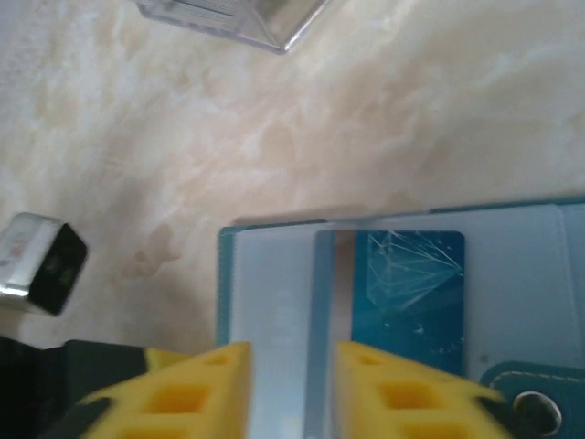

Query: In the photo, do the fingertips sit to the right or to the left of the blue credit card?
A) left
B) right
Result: A
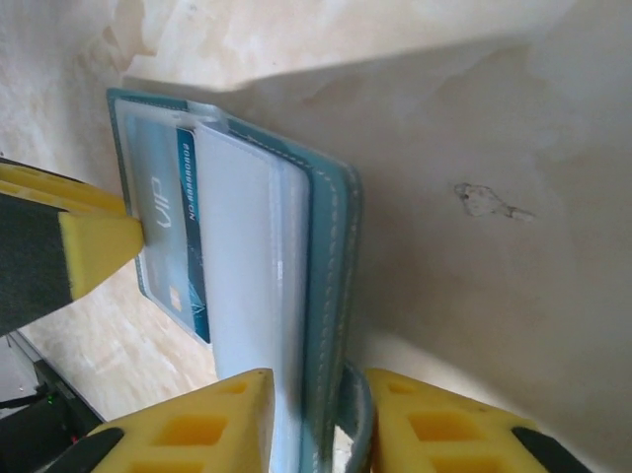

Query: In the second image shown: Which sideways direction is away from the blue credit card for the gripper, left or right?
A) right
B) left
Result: A
